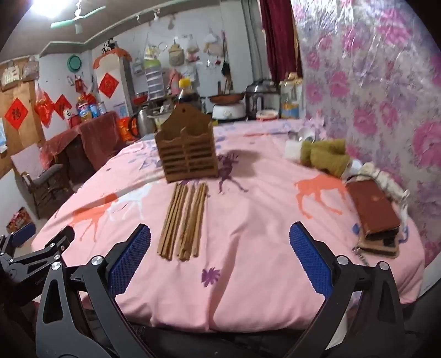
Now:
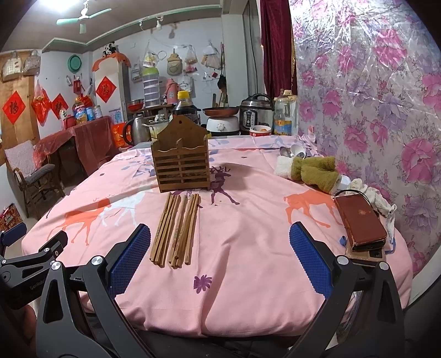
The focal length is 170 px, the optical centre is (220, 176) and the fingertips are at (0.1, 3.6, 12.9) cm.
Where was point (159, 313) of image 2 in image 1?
[166, 308]
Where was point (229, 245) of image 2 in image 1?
[238, 235]
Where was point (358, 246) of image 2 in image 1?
[372, 234]
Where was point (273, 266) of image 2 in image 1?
[284, 256]
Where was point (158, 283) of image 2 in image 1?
[165, 277]
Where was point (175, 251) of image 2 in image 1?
[183, 243]
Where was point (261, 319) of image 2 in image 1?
[271, 314]
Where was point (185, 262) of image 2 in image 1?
[192, 254]
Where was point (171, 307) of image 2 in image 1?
[178, 302]
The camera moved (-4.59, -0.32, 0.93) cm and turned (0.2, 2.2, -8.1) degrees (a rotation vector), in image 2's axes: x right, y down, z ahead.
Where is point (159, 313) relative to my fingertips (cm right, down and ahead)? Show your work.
In image 1: (166, 308)
Lens distortion: too large to triangulate
Depth ≈ 15.9 cm
Right of the camera ≈ -8.1 cm
Down from the camera ≈ 18.1 cm
Offset = (right, down, depth) - fingertips = (-8.1, 18.1, 15.9) - (0.1, 3.6, 12.9) = (-8.2, 14.5, 3.0) cm
Between the fingers? no
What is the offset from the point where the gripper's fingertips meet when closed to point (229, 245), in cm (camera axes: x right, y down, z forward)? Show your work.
In image 1: (238, 235)
Lens distortion: small
With the camera's turn undone = (238, 235) rotated by (-0.2, -2.2, 8.1) degrees = (223, 237)
Disparity in y = 237 - 245 = -8 px, too small to triangulate
Depth ≈ 27.4 cm
Right of the camera ≈ 1.6 cm
Down from the camera ≈ 11.8 cm
Offset = (right, down, depth) - fingertips = (1.6, 11.8, 27.4) - (0.1, 3.6, 12.9) = (1.5, 8.2, 14.5) cm
Between the fingers? no
